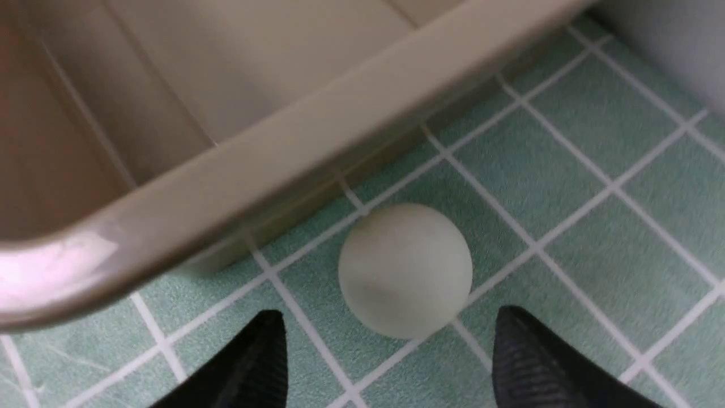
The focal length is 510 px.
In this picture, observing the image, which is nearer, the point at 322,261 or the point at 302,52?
the point at 322,261

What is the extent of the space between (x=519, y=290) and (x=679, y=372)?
0.178ft

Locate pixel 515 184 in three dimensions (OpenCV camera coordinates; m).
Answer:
(0.052, -0.010, 0.189)

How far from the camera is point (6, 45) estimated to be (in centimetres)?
17.6

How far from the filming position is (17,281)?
0.079 m

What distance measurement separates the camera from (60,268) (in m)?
0.080

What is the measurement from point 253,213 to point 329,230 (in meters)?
0.091

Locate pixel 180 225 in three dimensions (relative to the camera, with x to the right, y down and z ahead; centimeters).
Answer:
(-3.1, 0.2, 8.4)

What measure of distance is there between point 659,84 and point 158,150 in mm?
198

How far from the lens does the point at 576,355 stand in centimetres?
9.1

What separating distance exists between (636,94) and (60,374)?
229mm

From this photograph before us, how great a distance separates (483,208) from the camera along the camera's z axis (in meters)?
0.185

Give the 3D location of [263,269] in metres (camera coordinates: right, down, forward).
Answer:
(-0.037, 0.019, 0.174)

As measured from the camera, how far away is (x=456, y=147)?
0.640ft

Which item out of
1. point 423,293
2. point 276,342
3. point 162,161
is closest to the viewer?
point 276,342

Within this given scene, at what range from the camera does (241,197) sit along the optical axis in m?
0.087

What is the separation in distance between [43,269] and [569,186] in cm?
16.6

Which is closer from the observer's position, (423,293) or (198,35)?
(423,293)

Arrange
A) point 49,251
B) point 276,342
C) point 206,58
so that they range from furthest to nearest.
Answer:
point 206,58
point 276,342
point 49,251

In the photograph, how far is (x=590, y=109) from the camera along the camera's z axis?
0.204m

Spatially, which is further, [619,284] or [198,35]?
[198,35]

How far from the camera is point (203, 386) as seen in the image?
8.4cm
